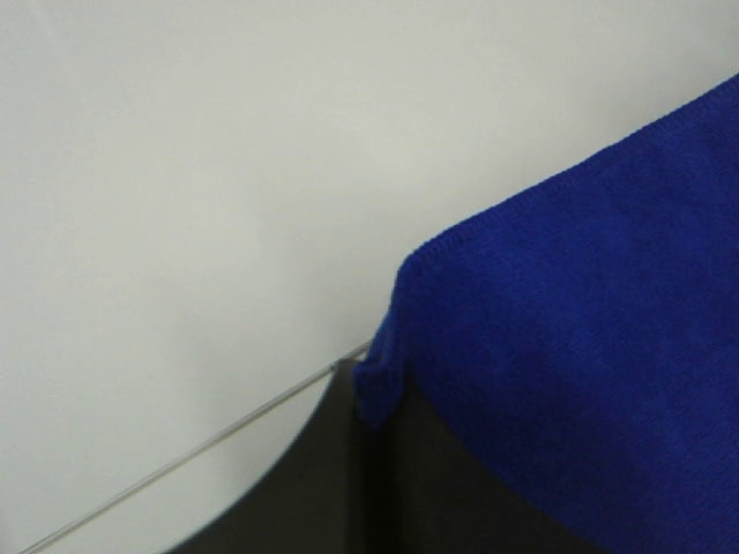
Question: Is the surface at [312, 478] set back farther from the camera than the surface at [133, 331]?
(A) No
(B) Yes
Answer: A

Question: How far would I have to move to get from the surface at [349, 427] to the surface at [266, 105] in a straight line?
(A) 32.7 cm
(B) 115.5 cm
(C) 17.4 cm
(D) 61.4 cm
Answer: A

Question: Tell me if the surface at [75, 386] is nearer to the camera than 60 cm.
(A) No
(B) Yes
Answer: B

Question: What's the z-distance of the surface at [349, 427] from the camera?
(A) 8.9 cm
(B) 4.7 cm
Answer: A

